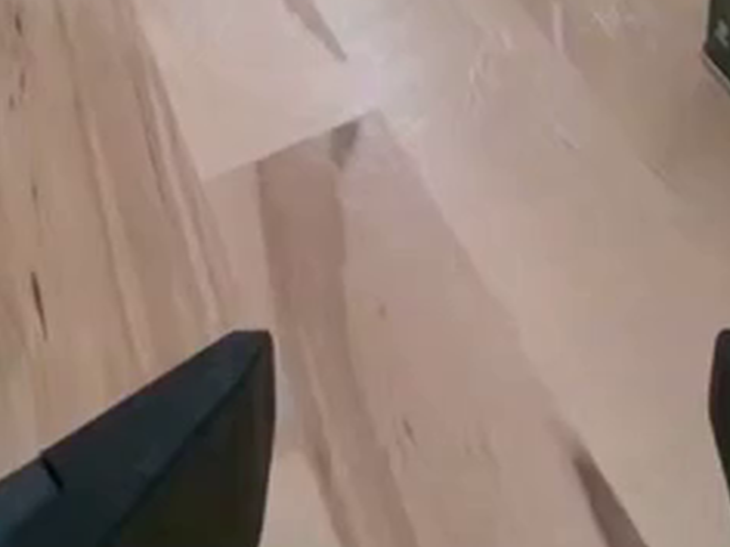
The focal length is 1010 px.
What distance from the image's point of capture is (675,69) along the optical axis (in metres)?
0.217

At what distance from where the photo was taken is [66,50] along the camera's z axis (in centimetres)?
26.6

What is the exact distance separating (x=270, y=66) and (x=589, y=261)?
0.323 ft

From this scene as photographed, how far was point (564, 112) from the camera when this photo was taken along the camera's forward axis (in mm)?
216

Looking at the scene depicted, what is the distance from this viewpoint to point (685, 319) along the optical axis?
179mm

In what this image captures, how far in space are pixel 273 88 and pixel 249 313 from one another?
66 mm

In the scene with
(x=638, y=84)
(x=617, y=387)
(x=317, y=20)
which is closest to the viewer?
(x=617, y=387)

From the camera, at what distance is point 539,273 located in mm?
192

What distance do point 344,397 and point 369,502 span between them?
0.021 m

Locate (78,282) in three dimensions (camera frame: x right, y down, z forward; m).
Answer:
(-0.060, 0.002, 0.214)

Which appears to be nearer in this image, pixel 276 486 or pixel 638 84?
pixel 276 486

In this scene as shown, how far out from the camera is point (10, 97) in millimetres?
257

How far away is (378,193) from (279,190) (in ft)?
0.073

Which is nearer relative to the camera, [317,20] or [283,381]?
[283,381]

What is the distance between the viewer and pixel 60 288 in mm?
215

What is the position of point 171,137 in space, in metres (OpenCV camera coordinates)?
(-0.045, -0.032, 0.236)

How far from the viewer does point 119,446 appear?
7.6 centimetres

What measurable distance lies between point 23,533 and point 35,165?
0.189 meters

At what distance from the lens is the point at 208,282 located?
0.207m

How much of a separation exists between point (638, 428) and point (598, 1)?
114mm

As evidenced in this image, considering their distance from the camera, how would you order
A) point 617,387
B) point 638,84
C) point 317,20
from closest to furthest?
1. point 617,387
2. point 638,84
3. point 317,20

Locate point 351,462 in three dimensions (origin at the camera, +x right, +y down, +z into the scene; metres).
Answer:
(-0.002, 0.032, 0.176)
